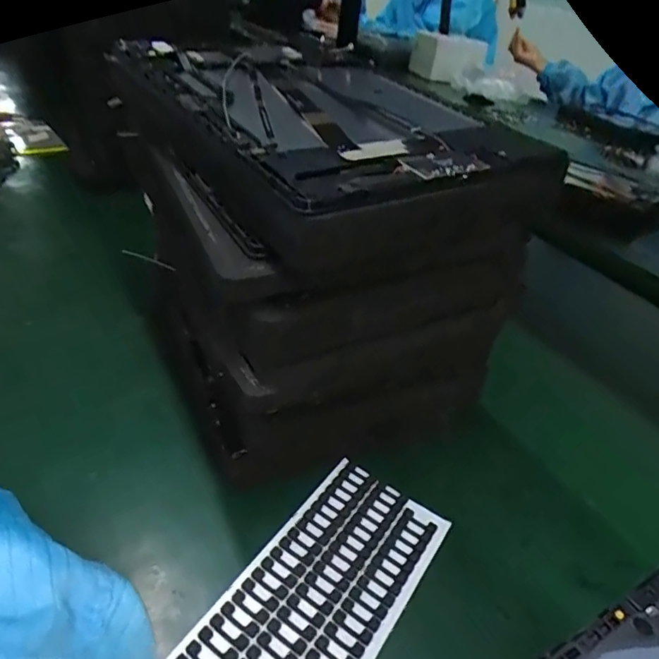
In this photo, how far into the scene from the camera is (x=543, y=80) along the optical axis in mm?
1523

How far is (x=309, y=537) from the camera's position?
28.2 centimetres

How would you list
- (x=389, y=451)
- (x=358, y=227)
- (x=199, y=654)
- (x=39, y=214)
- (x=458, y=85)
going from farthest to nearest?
(x=458, y=85)
(x=39, y=214)
(x=389, y=451)
(x=199, y=654)
(x=358, y=227)

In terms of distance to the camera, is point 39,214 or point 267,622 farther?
point 39,214

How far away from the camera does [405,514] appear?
0.977 feet

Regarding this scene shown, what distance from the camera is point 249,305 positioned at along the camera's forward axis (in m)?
0.230

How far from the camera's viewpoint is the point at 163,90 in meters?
0.291

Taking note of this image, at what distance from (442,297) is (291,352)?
8.0 cm

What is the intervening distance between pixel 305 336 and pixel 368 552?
0.393ft

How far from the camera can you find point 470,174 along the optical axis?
0.232 meters

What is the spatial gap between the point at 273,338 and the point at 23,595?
12.5 cm

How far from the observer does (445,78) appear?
55.33 inches

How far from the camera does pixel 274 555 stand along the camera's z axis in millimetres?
269

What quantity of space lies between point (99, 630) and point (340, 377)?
0.146 m

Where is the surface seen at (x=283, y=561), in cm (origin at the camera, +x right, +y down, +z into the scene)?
(-2.3, 11.4, 27.0)

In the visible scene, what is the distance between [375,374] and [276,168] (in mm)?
121

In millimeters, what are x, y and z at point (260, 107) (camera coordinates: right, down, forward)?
(-35, -113, 279)

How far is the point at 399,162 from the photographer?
0.756 feet

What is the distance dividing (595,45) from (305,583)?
178.1 cm

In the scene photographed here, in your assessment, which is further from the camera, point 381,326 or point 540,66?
point 540,66

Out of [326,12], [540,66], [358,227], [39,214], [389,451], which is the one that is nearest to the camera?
[358,227]

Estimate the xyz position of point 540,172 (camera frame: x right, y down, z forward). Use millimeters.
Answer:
(98, -73, 255)

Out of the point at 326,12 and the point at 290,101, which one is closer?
the point at 290,101
